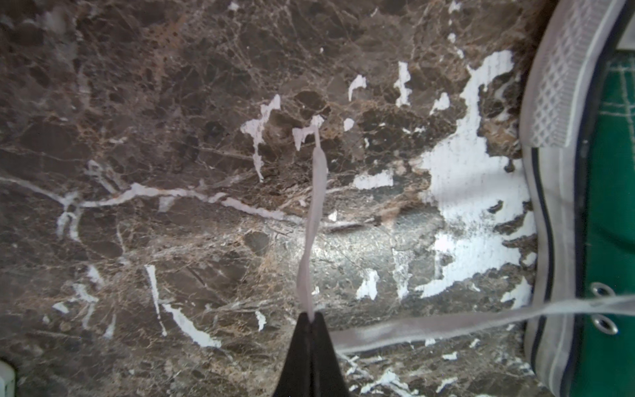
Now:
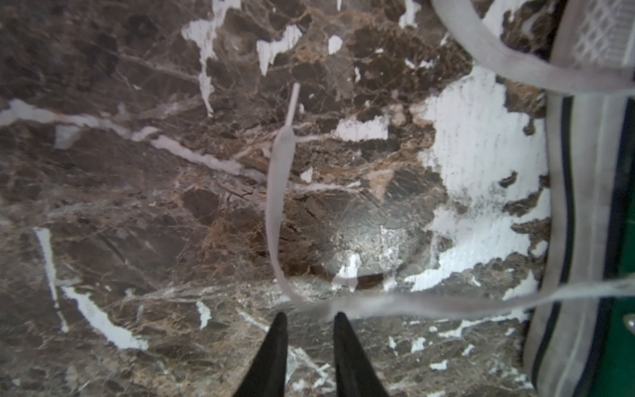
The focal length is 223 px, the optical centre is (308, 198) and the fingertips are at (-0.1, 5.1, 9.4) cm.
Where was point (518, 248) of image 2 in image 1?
[510, 260]
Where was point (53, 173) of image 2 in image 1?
[157, 228]
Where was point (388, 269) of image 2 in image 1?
[401, 281]
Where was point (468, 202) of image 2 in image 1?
[463, 227]
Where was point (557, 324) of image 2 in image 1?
[546, 321]
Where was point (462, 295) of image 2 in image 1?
[465, 300]
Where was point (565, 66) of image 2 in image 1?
[529, 124]
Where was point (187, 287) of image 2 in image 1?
[248, 301]
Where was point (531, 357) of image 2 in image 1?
[530, 348]
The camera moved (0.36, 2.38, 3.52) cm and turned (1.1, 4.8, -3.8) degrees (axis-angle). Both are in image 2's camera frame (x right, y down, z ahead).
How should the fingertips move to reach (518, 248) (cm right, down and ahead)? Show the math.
Same point in image 1: (510, 260)
Lens distortion: small
Corrected for the turn = (510, 260) rotated by (-1.1, -4.8, 3.8) degrees = (475, 272)
Shift in x = 475 - 518 = -43 px
Pixels from centre = 475 - 308 = 167 px
Depth = (focal length * move right - pixels from centre * move ahead) / shift = (223 * 0.36 - 167 * 3.52) / (-43) = (80.28 - 587.84) / (-43) = -507.56 / (-43) = 11.8 cm
Right of the camera ≈ 11.2 cm
Down from the camera ≈ 2.5 cm
From the fingertips = (right, down, depth) - fingertips = (11.2, 2.5, 11.8) - (-0.1, 5.1, 9.4) = (11.3, -2.6, 2.4) cm
If I closed now, would that point be between the fingertips? no
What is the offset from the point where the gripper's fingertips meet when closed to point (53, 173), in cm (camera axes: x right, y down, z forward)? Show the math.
Same point in image 1: (157, 228)
Lens distortion: small
Corrected for the turn = (157, 228) rotated by (-1.1, -4.8, 3.8) degrees = (126, 223)
Shift in x = 126 - 53 = 73 px
Pixels from centre = 126 - 308 = -182 px
Depth = (focal length * move right - pixels from centre * move ahead) / shift = (223 * 0.36 - (-182) * 3.52) / 73 = (80.28 - (-640.64)) / 73 = 720.92 / 73 = 9.9 cm
Right of the camera = (x - centre x) * depth / focal length = (53 - 308) * 9.9 / 223 = -11.3 cm
Down from the camera = (y - centre y) * depth / focal length = (173 - 198) * 9.9 / 223 = -1.1 cm
From the fingertips = (right, down, depth) - fingertips = (-11.3, -1.1, 9.9) - (-0.1, 5.1, 9.4) = (-11.2, -6.2, 0.5) cm
If I closed now, would that point be between the fingertips? no
